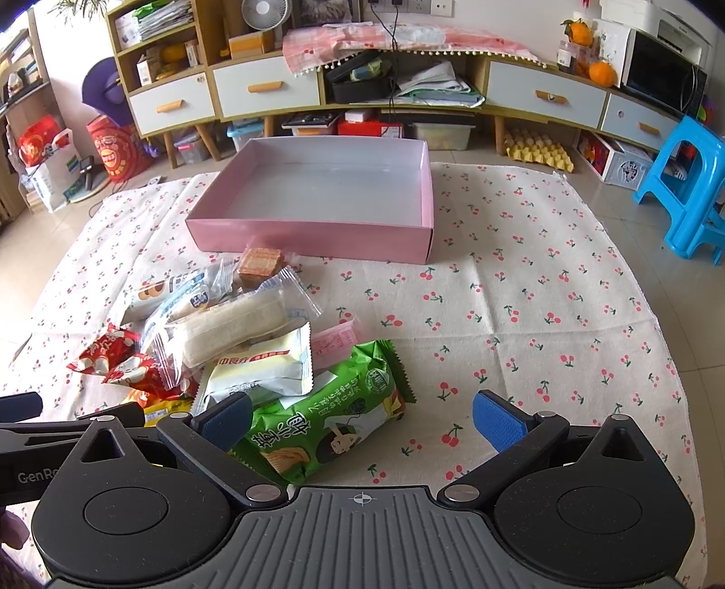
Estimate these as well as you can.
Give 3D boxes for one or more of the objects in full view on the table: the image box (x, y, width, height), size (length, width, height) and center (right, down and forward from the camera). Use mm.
1. red candy wrapper: [103, 353, 96, 47]; [71, 30, 56]; [-150, 65, 216] mm

